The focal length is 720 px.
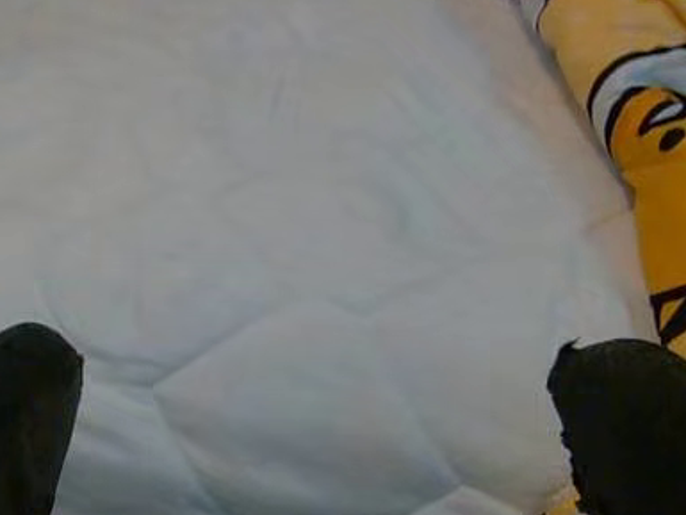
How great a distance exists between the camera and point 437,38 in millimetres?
509

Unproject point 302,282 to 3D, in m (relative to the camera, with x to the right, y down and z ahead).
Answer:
(-0.021, 0.013, 0.358)

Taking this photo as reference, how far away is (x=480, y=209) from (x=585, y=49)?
4.15 inches

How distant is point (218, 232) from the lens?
38.4 centimetres

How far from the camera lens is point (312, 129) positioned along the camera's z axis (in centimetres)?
44.3

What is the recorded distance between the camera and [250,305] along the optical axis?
0.351 meters

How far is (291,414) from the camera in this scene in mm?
323

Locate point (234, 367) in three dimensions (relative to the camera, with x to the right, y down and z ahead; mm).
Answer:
(-52, 53, 335)

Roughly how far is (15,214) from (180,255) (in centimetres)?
11.2

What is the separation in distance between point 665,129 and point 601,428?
293mm

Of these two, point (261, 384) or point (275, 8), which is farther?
point (275, 8)

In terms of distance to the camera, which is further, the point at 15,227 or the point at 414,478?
the point at 15,227

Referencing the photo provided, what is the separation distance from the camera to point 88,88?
19.56 inches

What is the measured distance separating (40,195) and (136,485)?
188 mm

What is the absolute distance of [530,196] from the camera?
1.264 feet

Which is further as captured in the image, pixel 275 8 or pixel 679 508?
pixel 275 8

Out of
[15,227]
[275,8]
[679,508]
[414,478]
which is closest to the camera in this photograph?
[679,508]

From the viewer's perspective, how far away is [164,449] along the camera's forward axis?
32.8 cm

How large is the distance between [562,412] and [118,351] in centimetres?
27.9

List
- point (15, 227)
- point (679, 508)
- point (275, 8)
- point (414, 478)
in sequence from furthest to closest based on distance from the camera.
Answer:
point (275, 8), point (15, 227), point (414, 478), point (679, 508)

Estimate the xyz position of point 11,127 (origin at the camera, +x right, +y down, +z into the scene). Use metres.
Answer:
(-0.222, -0.087, 0.467)

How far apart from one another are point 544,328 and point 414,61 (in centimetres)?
23.0

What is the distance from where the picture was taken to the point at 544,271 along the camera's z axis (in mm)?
351
